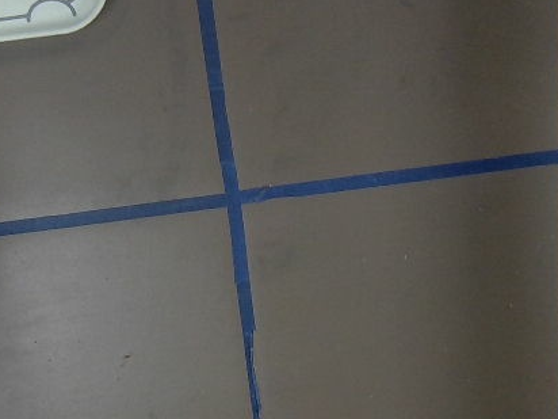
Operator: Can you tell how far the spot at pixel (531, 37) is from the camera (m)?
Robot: Approximately 0.426 metres.
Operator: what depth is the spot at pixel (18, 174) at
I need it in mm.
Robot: That's 422 millimetres.
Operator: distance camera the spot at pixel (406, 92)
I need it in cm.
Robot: About 42.9 centimetres from the camera.
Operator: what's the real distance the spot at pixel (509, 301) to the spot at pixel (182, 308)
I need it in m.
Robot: My estimate is 0.243 metres.
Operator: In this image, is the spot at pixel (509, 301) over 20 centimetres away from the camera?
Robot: yep
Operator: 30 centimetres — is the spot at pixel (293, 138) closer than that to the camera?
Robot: nope
